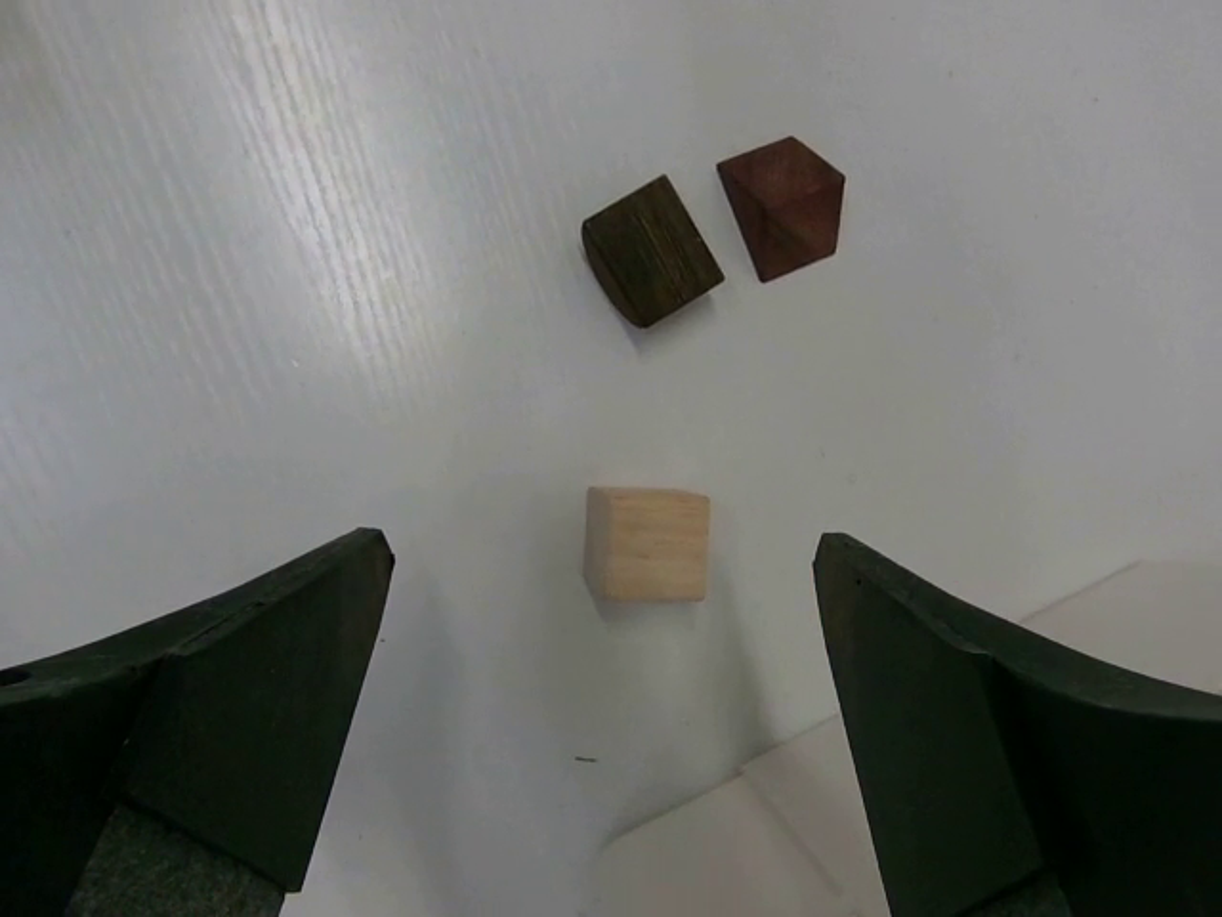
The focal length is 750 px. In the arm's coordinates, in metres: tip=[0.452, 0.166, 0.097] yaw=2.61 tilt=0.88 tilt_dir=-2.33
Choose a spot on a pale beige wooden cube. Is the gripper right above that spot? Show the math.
Pale beige wooden cube: pixel (646, 535)
Going straight down, the gripper lands at: (537, 509)
Error right in the picture ≈ 0.026 m
Error up in the picture ≈ -0.005 m
Picture right, in the arm's axes = (cos(yaw), sin(yaw)) = (cos(2.61), sin(2.61)) = (-0.862, 0.507)
Picture up, in the arm's axes = (-sin(yaw), cos(yaw)) = (-0.507, -0.862)
Move = error right × picture right + error up × picture up = 0.026 × (-0.862, 0.507) + (-0.005) × (-0.507, -0.862) = (-0.020, 0.017) m
New position = tip + move = (0.452, 0.166) + (-0.020, 0.017) = (0.432, 0.183) m
Length of the move = √((-0.020)² + 0.017²) = 0.026 m
Lined up (within 0.02 m)? 0.026 ≥ 0.02, so no
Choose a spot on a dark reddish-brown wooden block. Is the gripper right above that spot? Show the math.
Dark reddish-brown wooden block: pixel (652, 258)
Going straight down, the gripper lands at: (537, 509)
Error right in the picture ≈ 0.030 m
Error up in the picture ≈ 0.075 m
Picture right, in the arm's axes = (cos(yaw), sin(yaw)) = (cos(2.61), sin(2.61)) = (-0.862, 0.507)
Picture up, in the arm's axes = (-sin(yaw), cos(yaw)) = (-0.507, -0.862)
Move = error right × picture right + error up × picture up = 0.030 × (-0.862, 0.507) + 0.075 × (-0.507, -0.862) = (-0.064, -0.049) m
New position = tip + move = (0.452, 0.166) + (-0.064, -0.049) = (0.388, 0.117) m
Length of the move = √((-0.064)² + (-0.049)²) = 0.081 m
Lined up (within 0.02 m)? 0.081 ≥ 0.02, so no
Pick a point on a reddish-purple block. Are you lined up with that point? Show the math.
Reddish-purple block: pixel (783, 190)
Going straight down, the gripper lands at: (537, 509)
Error right in the picture ≈ 0.073 m
Error up in the picture ≈ 0.099 m
Picture right, in the arm's axes = (cos(yaw), sin(yaw)) = (cos(2.61), sin(2.61)) = (-0.862, 0.507)
Picture up, in the arm's axes = (-sin(yaw), cos(yaw)) = (-0.507, -0.862)
Move = error right × picture right + error up × picture up = 0.073 × (-0.862, 0.507) + 0.099 × (-0.507, -0.862) = (-0.113, -0.048) m
New position = tip + move = (0.452, 0.166) + (-0.113, -0.048) = (0.339, 0.118) m
Length of the move = √((-0.113)² + (-0.048)²) = 0.123 m
Lined up (within 0.02 m)? 0.123 ≥ 0.02, so no
